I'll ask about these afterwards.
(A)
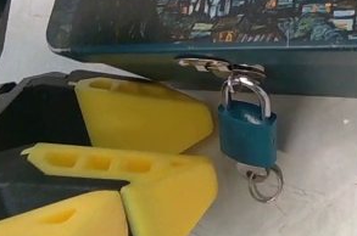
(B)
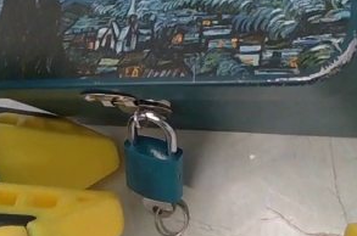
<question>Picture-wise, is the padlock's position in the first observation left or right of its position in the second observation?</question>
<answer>right</answer>
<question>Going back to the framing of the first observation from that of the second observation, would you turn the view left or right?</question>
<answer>left</answer>
